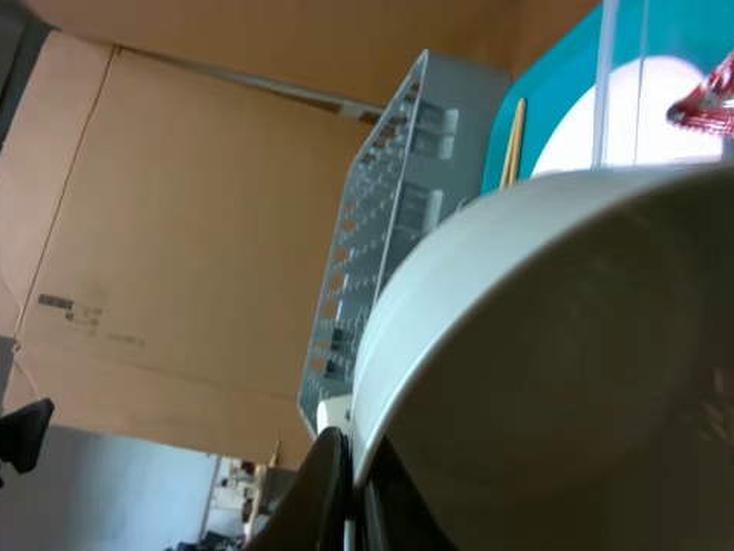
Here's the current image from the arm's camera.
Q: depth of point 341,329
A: 95.9cm.
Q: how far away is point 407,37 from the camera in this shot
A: I'd estimate 74.0cm.
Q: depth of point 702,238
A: Around 11.8cm.
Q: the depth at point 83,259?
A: Somewhere near 106.2cm.
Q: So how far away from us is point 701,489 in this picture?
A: Maybe 13.8cm.
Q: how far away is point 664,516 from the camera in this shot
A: Around 13.9cm.
